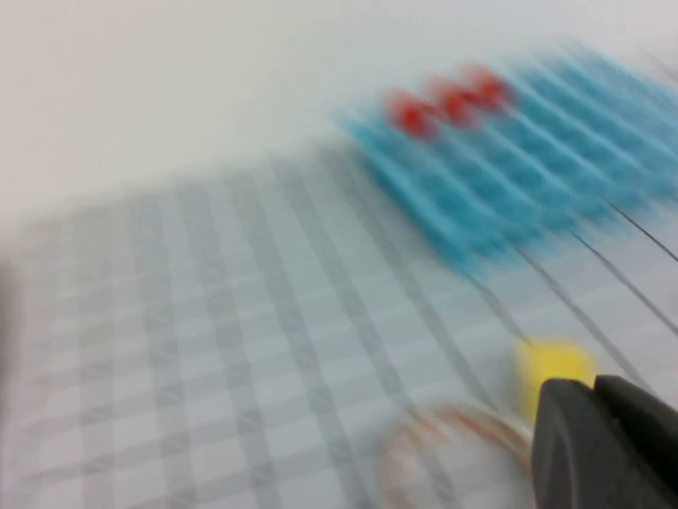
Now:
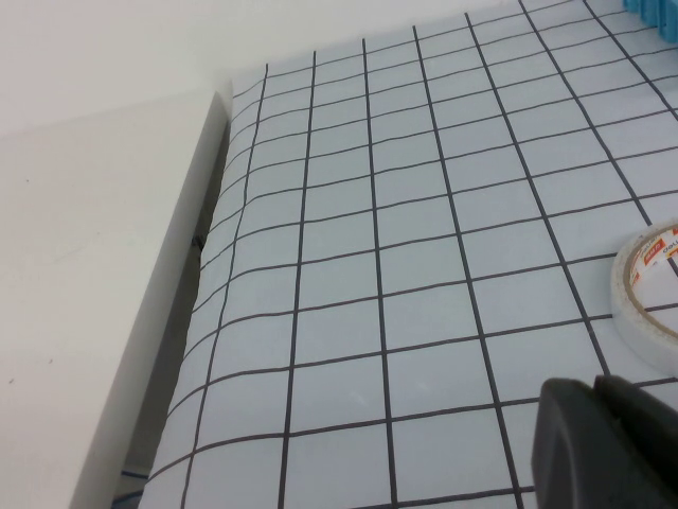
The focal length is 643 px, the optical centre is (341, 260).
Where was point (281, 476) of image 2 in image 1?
out of view
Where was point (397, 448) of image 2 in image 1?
out of view
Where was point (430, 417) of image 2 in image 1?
out of view
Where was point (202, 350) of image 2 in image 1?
out of view
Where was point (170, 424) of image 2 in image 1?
out of view
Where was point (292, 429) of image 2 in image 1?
out of view
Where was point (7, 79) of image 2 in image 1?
out of view
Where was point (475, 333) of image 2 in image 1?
out of view
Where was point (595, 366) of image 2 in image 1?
out of view
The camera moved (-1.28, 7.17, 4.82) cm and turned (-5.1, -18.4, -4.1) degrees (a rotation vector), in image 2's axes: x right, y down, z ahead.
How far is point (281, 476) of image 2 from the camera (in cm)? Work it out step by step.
In image 1: out of view, so can't triangulate
Estimated depth ≈ 27.3 cm
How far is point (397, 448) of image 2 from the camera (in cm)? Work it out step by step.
In image 1: out of view, so can't triangulate
Estimated depth ≈ 27.0 cm
